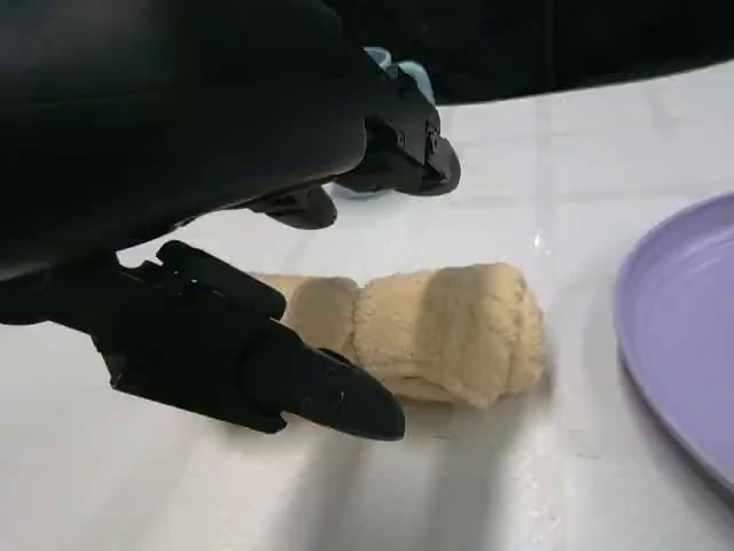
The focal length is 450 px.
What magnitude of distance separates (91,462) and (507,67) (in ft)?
2.38

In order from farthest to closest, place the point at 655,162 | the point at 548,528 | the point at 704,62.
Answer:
the point at 704,62 → the point at 655,162 → the point at 548,528

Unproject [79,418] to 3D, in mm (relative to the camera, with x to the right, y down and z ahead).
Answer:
(-183, 88, 279)

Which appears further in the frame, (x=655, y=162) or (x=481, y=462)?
(x=655, y=162)

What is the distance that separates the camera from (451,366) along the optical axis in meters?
0.18

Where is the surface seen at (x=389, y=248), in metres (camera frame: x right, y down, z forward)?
(0.011, -0.020, 0.321)

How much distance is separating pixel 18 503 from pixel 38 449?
3.4 centimetres

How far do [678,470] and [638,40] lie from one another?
670 mm

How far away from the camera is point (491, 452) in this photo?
0.19 m

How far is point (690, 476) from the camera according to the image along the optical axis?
16.5 centimetres

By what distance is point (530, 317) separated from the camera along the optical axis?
0.18 metres

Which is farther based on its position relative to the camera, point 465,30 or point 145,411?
point 465,30

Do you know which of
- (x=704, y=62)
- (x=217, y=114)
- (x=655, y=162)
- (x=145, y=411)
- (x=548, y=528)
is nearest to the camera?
(x=217, y=114)

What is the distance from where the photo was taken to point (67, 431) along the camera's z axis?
10.79 inches

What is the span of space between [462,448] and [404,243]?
0.516 feet

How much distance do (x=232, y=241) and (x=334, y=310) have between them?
0.725 feet

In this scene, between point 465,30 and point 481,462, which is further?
point 465,30

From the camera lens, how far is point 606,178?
1.022 feet

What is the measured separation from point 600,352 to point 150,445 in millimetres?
240

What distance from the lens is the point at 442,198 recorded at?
348 millimetres

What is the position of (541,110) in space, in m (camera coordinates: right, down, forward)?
(0.153, -0.152, 0.409)

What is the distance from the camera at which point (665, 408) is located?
16.5 cm

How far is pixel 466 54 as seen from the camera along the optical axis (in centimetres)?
70.8
